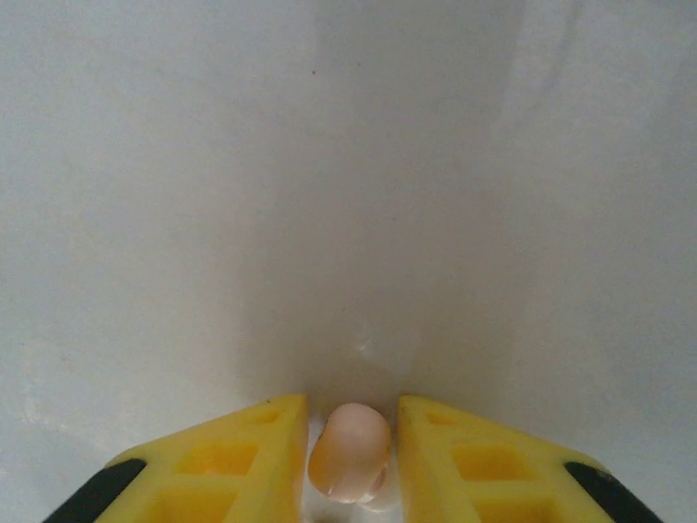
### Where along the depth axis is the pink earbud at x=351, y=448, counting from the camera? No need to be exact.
8 centimeters

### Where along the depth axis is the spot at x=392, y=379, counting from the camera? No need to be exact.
9 centimeters

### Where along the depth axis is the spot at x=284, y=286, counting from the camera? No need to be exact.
8 centimeters

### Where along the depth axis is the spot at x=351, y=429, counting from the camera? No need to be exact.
8 centimeters

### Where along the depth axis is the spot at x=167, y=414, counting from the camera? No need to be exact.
10 centimeters

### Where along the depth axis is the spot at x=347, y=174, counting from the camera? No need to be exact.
7 centimeters

